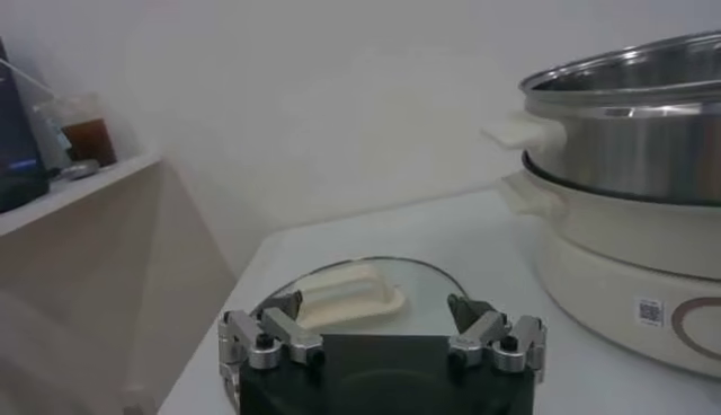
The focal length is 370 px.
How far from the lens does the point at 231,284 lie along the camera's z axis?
2.677 ft

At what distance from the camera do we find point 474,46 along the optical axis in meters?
0.607

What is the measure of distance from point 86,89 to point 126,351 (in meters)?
0.621

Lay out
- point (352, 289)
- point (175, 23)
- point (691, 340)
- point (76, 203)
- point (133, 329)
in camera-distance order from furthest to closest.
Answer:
point (133, 329) > point (76, 203) > point (175, 23) > point (352, 289) > point (691, 340)

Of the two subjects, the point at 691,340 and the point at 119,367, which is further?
the point at 119,367

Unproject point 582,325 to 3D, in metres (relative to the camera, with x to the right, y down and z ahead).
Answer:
(0.210, 0.110, 0.349)

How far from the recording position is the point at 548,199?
12.18 inches

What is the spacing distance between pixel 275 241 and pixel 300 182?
123 millimetres

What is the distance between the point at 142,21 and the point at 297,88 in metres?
0.285

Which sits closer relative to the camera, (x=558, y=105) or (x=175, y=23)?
(x=558, y=105)

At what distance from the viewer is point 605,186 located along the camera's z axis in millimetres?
263

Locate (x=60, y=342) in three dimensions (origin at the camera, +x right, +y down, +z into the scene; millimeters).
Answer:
(-750, 329, 910)

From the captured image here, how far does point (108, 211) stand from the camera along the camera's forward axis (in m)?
0.765

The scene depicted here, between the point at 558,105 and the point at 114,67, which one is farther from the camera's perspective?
the point at 114,67

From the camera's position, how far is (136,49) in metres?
0.644

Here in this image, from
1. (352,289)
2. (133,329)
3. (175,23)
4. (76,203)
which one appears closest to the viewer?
(352,289)

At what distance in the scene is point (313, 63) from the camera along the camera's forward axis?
24.95 inches

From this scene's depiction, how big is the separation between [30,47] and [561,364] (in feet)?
3.063

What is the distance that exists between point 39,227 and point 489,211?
0.918 meters

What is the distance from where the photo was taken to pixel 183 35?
630mm

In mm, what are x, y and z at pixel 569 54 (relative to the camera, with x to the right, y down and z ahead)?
(338, -252, 600)

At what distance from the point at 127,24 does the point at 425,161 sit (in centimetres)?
57.0

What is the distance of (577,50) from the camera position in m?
0.597
